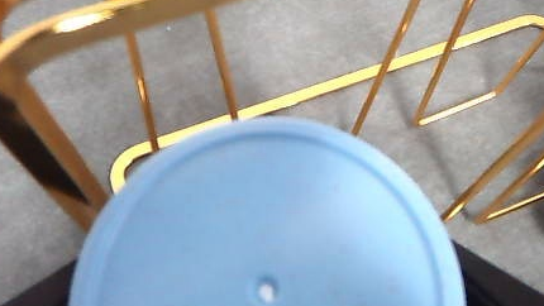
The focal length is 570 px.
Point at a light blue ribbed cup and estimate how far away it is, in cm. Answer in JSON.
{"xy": [267, 287], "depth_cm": 8.3}
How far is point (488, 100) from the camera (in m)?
0.275
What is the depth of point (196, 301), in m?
0.080
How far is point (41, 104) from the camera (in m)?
0.102
